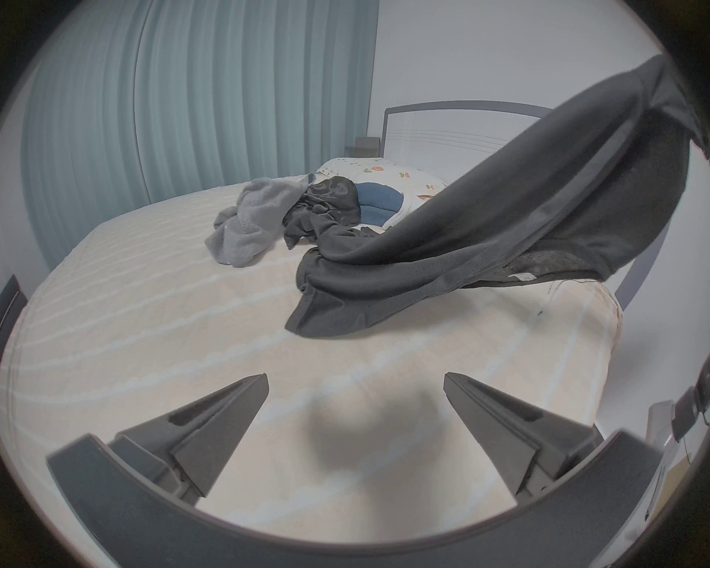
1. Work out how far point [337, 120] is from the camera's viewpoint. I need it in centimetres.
120.6 cm.
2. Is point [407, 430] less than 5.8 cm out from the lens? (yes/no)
No.
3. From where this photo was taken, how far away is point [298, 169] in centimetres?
129.0 cm.
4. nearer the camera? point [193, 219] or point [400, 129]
Point [193, 219].
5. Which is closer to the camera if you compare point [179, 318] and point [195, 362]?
Point [195, 362].
